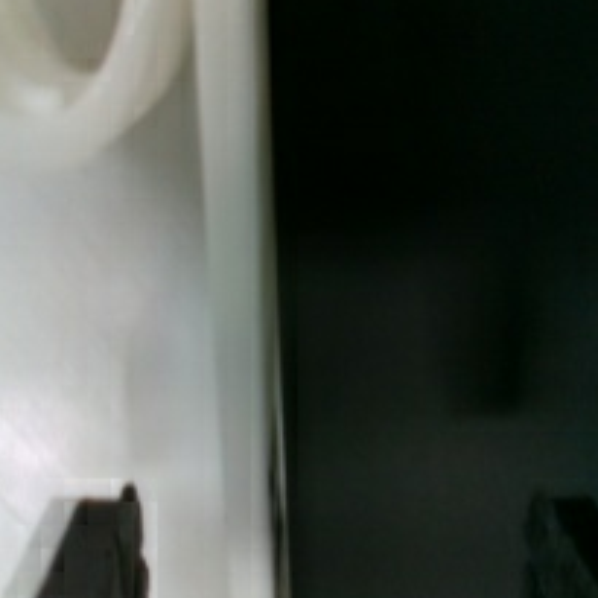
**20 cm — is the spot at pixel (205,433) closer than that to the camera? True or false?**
True.

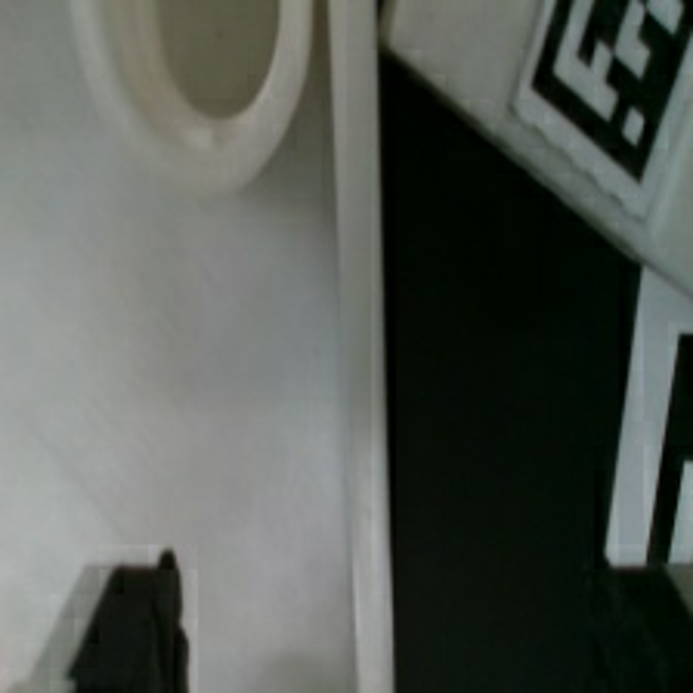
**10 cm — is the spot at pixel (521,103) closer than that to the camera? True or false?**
True.

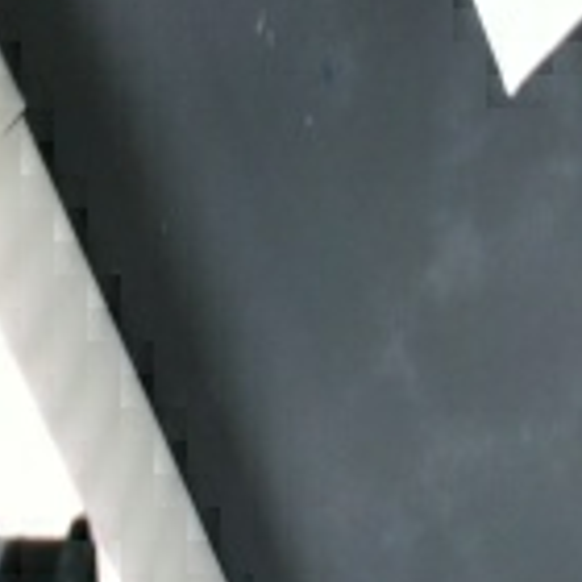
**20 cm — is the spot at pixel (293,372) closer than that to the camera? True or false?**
True.

